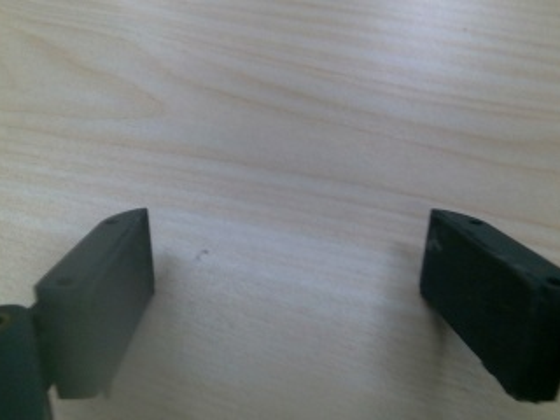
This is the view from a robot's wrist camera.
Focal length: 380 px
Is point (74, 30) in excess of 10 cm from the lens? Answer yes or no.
Yes.

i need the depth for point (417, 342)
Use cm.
11.7 cm.

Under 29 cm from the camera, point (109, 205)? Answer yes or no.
Yes.

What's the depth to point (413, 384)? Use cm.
11.2 cm.

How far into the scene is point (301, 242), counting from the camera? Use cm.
12.4 cm.

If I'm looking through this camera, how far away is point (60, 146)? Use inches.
5.2 in.

